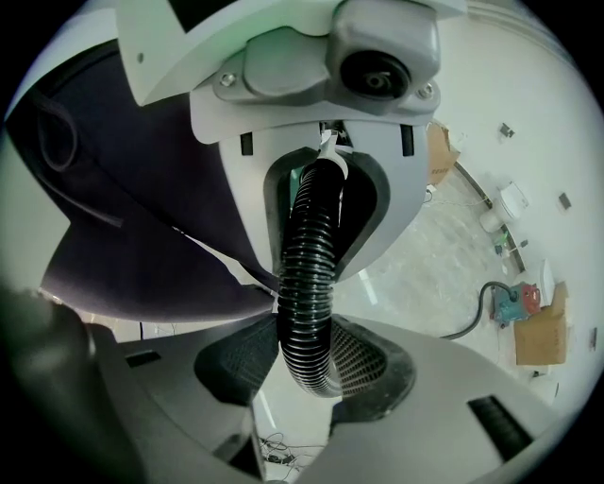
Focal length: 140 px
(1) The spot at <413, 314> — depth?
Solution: About 72.5 cm.
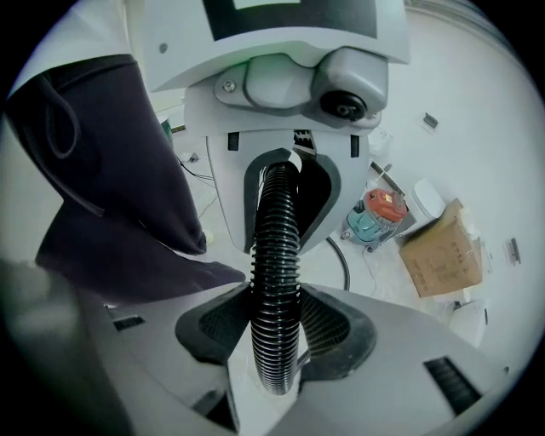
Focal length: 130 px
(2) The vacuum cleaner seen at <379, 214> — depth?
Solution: About 69.2 cm.
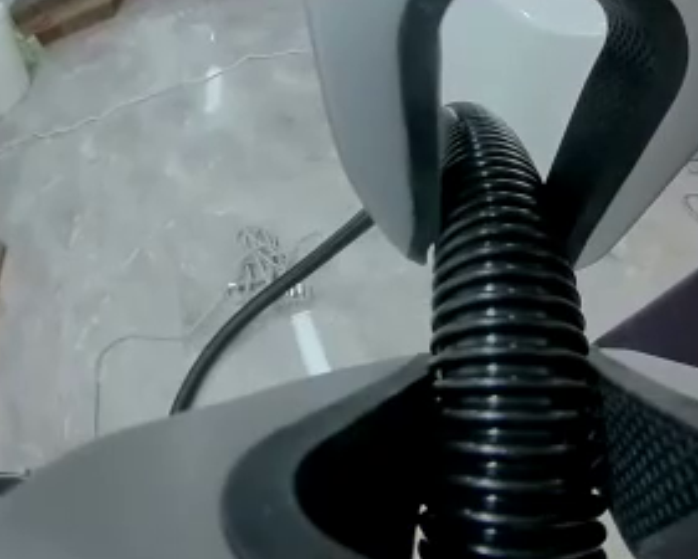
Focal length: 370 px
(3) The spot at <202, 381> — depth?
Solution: About 93.8 cm.
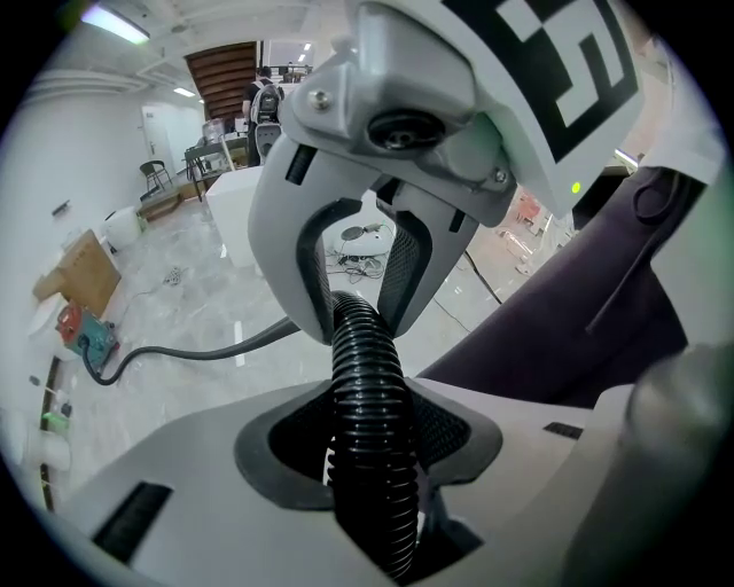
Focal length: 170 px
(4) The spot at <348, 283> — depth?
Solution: About 120.3 cm.
